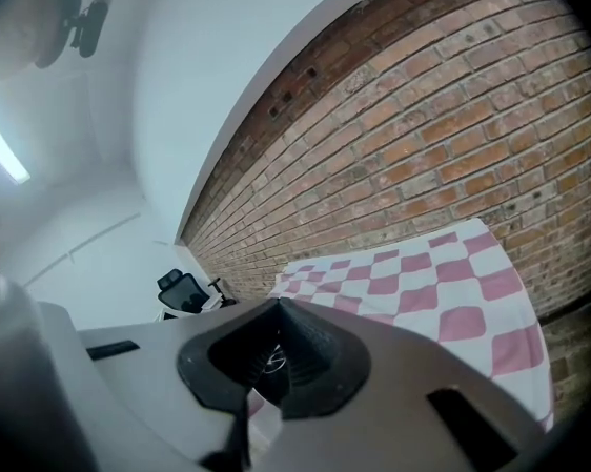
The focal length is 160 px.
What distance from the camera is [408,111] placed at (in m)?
0.303

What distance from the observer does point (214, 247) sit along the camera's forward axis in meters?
1.424

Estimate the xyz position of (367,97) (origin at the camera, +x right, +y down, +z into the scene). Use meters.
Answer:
(0.210, -0.379, 0.332)

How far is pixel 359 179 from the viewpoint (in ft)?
1.567

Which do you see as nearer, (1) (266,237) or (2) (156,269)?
(1) (266,237)

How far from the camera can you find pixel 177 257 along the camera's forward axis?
6.576 ft

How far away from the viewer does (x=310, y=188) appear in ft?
1.924

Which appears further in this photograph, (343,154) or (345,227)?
(345,227)

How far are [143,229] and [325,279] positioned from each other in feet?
8.479

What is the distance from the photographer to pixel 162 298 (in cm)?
143.9

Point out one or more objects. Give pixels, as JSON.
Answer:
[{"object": "cloth", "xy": [451, 270]}]

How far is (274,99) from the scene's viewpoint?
45.0 centimetres

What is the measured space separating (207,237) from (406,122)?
157.7cm

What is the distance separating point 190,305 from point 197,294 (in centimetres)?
15.8

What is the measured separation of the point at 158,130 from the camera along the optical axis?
0.716 meters

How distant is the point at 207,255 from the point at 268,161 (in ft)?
4.866

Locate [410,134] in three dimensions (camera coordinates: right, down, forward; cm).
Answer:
(31.9, -26.7, 33.3)

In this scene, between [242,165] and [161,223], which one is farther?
[161,223]
